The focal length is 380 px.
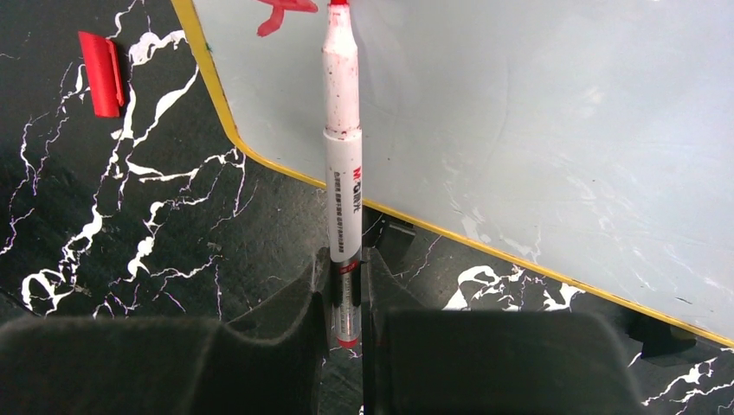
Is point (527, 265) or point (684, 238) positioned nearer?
point (684, 238)

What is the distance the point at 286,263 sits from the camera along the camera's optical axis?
216mm

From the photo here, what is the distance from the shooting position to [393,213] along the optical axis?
0.18m

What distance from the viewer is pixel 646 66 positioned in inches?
2.76

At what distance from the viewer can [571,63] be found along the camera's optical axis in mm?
75

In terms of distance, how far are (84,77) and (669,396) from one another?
37.4cm

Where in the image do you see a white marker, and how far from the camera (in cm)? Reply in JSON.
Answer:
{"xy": [343, 164], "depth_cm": 9.9}

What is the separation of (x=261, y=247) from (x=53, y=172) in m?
0.13

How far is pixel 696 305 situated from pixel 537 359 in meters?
0.18

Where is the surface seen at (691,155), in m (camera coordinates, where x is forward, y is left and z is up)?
(0.085, -0.074, 0.013)

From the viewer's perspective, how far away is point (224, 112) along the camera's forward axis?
0.14m

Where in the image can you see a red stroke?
(281, 13)

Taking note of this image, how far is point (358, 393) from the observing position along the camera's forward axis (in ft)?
0.76

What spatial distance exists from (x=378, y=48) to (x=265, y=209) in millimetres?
138

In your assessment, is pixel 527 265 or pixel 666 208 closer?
pixel 666 208

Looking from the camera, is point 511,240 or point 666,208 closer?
point 666,208

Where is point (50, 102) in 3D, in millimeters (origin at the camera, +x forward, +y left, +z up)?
(206, 176, 60)

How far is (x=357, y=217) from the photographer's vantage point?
11.2 cm

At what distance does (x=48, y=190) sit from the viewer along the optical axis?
21.9cm
